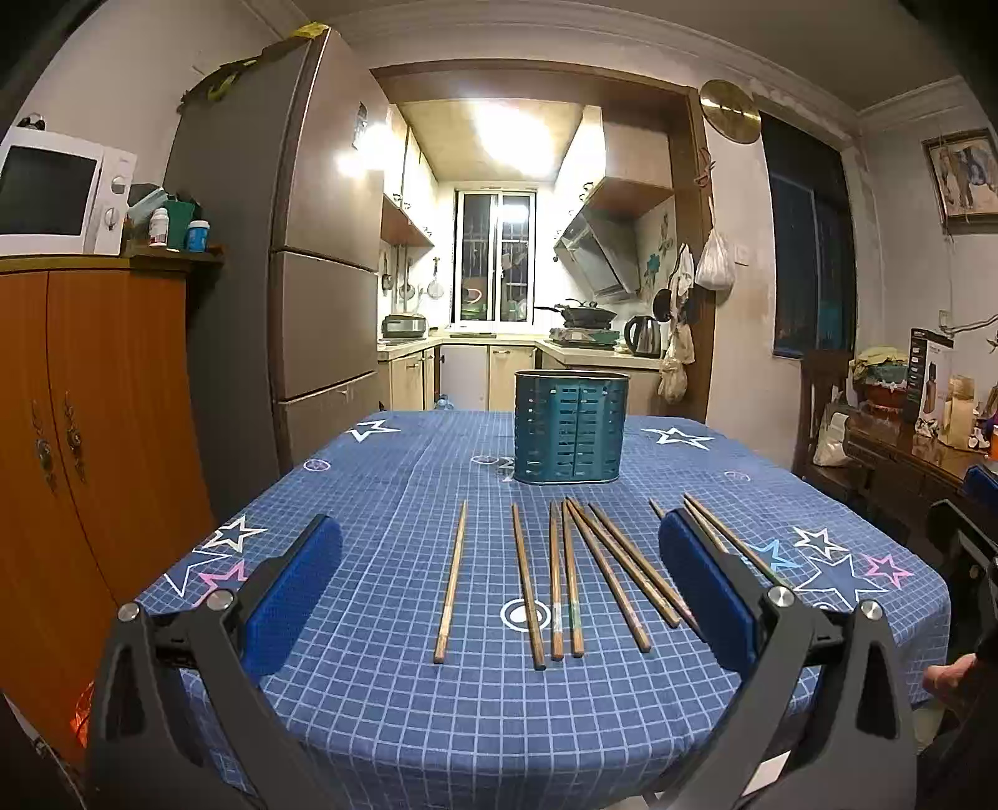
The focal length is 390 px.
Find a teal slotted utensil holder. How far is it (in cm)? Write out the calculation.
Position in the image: (569, 426)
Edge pixels: (514, 426), (624, 429)
Span in the image = sqrt((624 - 514)^2 + (429 - 426)^2) = 110 px
True span ≈ 14.5 cm
Distance = focal length * true span / span in the image = 390 * 14.5 / 110 = 51.4 cm
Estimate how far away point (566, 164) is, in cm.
244.2
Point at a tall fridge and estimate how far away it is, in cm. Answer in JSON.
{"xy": [312, 250], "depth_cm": 80.3}
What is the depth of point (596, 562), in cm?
31.5
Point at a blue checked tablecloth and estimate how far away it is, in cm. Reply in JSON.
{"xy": [387, 698], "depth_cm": 16.7}
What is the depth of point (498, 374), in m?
3.140
